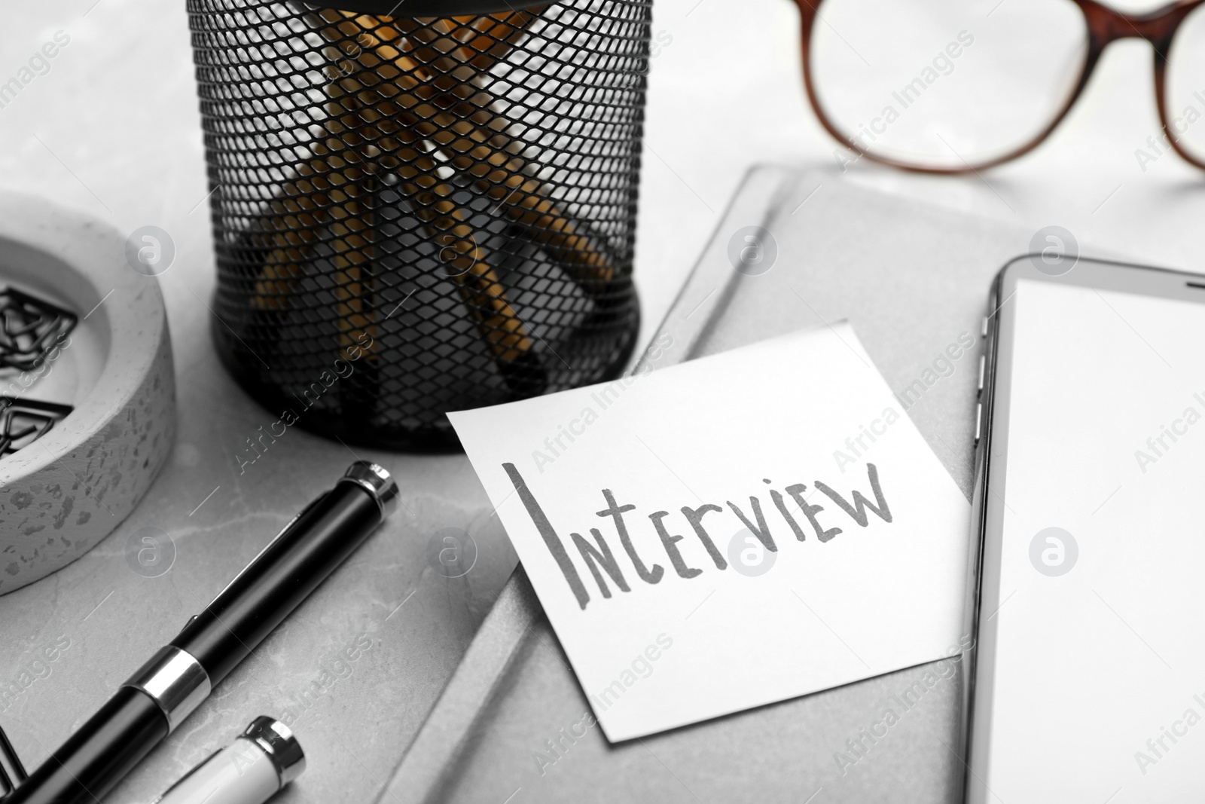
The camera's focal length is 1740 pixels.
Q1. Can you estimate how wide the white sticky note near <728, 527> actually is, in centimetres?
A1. The physical width of the white sticky note near <728, 527> comes out to 7.3 centimetres.

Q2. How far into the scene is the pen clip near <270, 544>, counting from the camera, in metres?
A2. Along the camera's viewing axis, the pen clip near <270, 544> is 0.277 metres out.

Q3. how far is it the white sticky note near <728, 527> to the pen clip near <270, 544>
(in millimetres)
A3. The distance from the white sticky note near <728, 527> to the pen clip near <270, 544> is 73 millimetres.

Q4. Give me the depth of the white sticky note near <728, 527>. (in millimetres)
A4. The distance from the camera to the white sticky note near <728, 527> is 271 millimetres.

